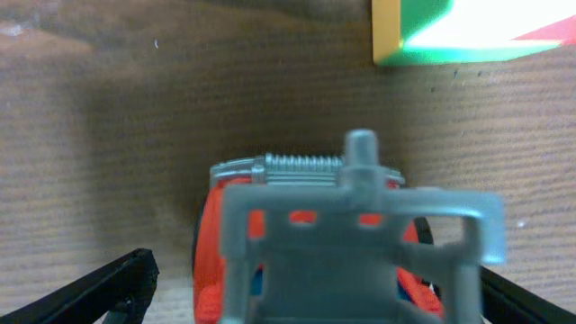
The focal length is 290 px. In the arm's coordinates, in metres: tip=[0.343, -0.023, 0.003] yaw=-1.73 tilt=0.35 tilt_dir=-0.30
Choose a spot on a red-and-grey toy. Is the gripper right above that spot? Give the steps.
Red-and-grey toy: at (209, 261)
Going straight down, the gripper lands at: (286, 266)
Offset right in the image ≈ -0.022 m
Offset up in the image ≈ 0.008 m
Image right, in the arm's axes = (cos(yaw), sin(yaw)) = (cos(-1.73), sin(-1.73)) = (-0.159, -0.987)
Image up, in the arm's axes = (-sin(yaw), cos(yaw)) = (0.987, -0.159)
Move = offset right · image right + offset up · image up = -0.022 · (-0.159, -0.987) + 0.008 · (0.987, -0.159) = (0.011, 0.020) m
Goal = tip + move = (0.343, -0.023) + (0.011, 0.020) = (0.354, -0.003) m
Distance to move = √(0.011² + 0.020²) = 0.023 m
Lined up (within 0.02 m)? 0.023 ≥ 0.02, so no
